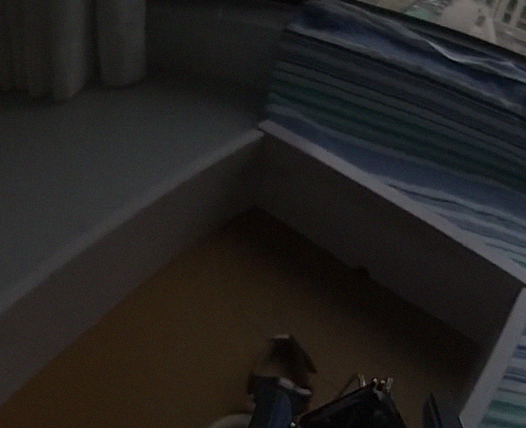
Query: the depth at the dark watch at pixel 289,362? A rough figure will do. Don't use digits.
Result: forty-one centimetres
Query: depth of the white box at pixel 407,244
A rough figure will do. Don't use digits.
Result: forty-five centimetres
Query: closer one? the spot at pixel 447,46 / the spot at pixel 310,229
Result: the spot at pixel 310,229
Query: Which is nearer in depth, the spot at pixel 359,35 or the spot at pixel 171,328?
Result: the spot at pixel 171,328
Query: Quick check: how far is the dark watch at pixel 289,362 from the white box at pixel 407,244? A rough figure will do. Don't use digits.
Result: fifteen centimetres
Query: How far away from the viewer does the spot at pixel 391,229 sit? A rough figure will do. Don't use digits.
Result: forty-six centimetres
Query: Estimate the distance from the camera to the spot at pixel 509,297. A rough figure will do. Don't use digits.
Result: forty centimetres
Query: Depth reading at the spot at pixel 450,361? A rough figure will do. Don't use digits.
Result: forty-three centimetres
